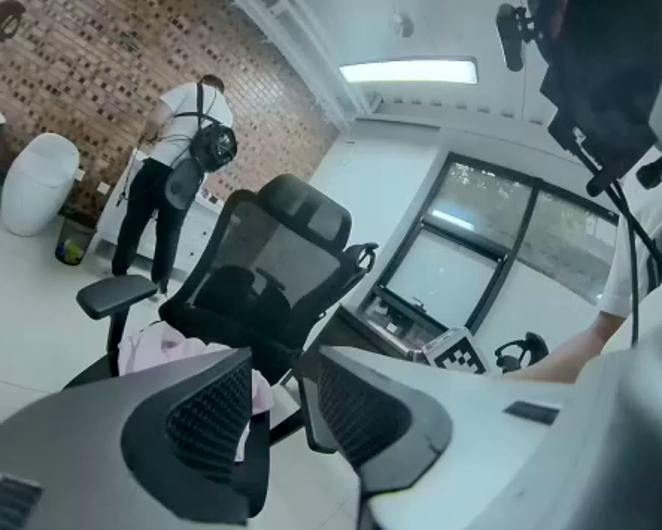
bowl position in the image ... Not in view.
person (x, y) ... [175, 173]
